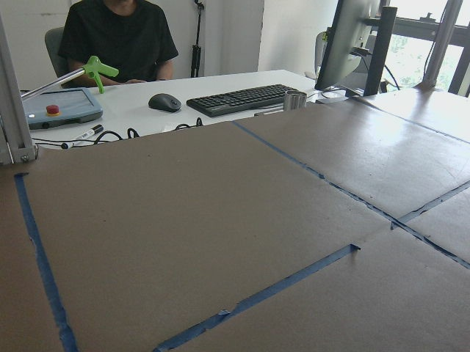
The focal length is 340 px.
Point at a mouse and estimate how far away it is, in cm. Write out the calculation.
Pixel: (164, 102)
Endpoints: (149, 99), (180, 105)
Size in pixels = √((180 − 149)² + (105 − 99)²) = 32 px
True size ≈ 9.5 cm
Distance from the camera = focal length × true size ÷ size in pixels = 340 × 9.5 ÷ 32 = 100.9 cm
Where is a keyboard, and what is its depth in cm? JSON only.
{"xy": [245, 99], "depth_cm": 112.5}
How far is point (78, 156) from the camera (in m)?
0.545
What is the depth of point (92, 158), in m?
0.544
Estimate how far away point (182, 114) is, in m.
1.016
